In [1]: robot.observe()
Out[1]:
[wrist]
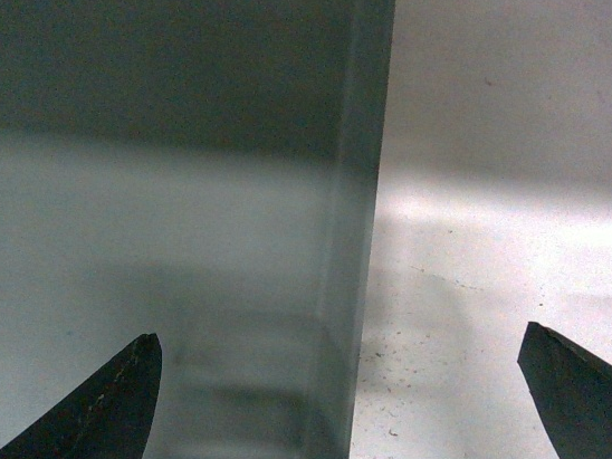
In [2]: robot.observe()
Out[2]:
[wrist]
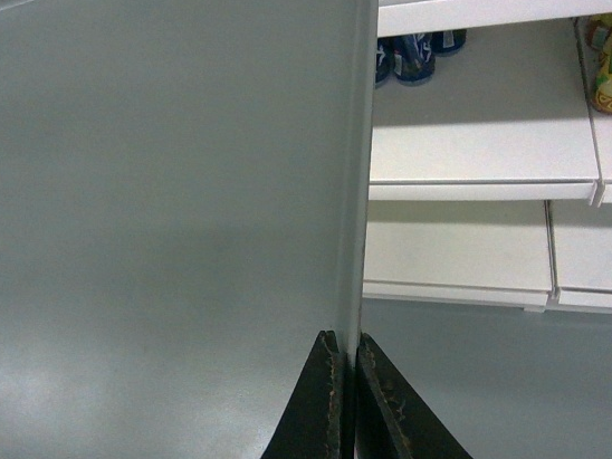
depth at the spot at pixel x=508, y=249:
87 cm
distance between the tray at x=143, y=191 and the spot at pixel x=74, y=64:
8 cm
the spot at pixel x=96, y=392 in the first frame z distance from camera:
8 cm
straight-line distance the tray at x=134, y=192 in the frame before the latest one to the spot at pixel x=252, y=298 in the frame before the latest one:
4 cm
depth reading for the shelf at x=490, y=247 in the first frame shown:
12 cm
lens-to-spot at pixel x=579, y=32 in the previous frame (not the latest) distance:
14 cm
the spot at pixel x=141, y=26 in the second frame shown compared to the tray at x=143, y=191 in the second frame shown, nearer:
the tray at x=143, y=191 in the second frame shown
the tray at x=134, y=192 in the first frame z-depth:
12 cm
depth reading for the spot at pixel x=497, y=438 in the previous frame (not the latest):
11 cm
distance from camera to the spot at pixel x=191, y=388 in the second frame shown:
11 cm
